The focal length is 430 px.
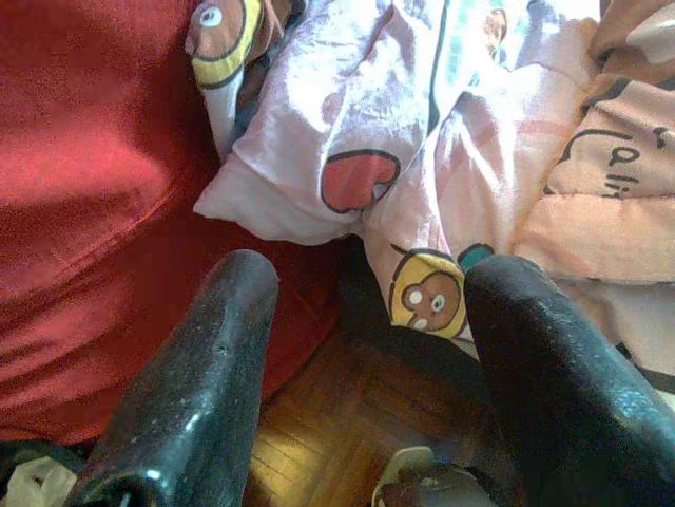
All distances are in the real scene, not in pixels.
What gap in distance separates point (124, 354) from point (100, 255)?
115 mm

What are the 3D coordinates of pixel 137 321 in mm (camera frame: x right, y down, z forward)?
(-152, 52, 322)

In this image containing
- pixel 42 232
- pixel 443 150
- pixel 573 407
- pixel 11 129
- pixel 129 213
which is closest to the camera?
pixel 573 407

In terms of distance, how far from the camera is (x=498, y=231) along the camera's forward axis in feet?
0.921

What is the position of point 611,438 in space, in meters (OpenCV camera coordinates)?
(0.036, 0.024, 0.055)

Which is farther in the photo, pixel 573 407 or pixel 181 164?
pixel 181 164

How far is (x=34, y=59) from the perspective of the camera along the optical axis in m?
0.156

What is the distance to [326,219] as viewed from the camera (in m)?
0.309

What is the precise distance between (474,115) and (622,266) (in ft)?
0.441

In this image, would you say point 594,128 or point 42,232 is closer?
point 42,232

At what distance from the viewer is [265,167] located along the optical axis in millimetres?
264

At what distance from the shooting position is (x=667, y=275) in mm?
209

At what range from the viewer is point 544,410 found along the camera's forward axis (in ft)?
0.219

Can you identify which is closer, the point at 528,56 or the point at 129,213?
the point at 129,213

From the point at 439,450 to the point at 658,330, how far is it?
44.5cm

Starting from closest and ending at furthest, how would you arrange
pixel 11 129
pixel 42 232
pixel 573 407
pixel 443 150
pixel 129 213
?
pixel 573 407 < pixel 11 129 < pixel 42 232 < pixel 129 213 < pixel 443 150

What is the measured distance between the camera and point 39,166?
0.182 m

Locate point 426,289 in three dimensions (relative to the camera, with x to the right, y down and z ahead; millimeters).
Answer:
(64, 26, 301)

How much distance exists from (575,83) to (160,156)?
27.2 cm

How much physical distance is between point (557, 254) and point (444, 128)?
0.354 feet

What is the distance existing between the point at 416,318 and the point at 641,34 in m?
0.227

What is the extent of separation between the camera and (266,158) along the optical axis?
0.858 feet

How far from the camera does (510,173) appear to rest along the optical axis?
278mm
